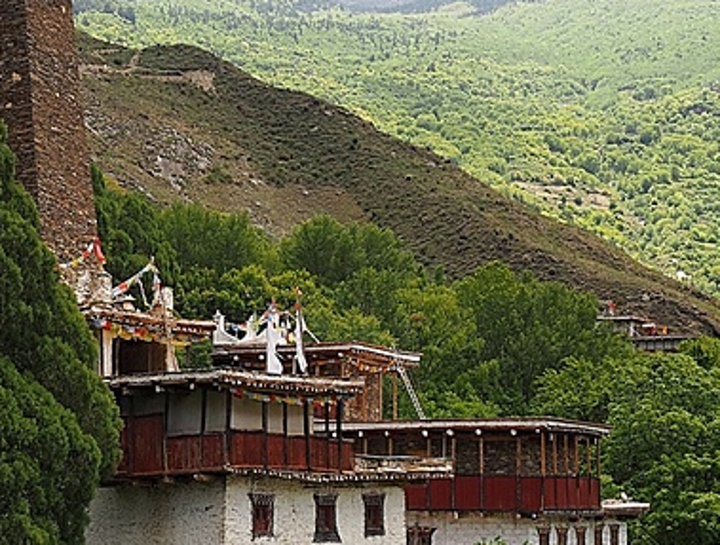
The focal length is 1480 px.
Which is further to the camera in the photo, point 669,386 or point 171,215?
point 171,215

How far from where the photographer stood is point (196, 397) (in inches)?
948

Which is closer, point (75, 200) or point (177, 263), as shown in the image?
point (75, 200)

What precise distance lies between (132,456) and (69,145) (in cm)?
723

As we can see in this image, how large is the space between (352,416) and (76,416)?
12.6 m

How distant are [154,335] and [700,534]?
2572 cm

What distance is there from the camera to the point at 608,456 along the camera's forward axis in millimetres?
49530

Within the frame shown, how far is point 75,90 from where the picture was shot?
29.3 meters

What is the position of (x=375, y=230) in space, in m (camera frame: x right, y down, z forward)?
(0.72, -1.96, 70.63)

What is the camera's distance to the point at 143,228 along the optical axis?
49.1 m

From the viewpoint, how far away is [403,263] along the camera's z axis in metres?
67.9

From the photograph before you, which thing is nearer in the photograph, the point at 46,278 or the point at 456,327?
the point at 46,278

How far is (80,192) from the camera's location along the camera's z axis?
1114 inches

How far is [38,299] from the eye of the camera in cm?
2172

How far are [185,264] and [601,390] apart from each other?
53.0 ft

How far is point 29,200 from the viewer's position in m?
22.4

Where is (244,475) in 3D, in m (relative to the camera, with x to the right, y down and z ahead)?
(-1.87, 3.28, 23.81)

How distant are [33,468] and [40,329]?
2.39 m

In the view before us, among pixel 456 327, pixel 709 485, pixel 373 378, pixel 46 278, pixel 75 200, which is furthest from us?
pixel 456 327

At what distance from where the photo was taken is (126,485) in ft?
79.0

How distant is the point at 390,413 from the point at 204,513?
88.7ft

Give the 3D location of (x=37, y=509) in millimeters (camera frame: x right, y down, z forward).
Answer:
(-4454, 3272, 20302)

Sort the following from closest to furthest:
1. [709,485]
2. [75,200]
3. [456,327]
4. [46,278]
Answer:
1. [46,278]
2. [75,200]
3. [709,485]
4. [456,327]
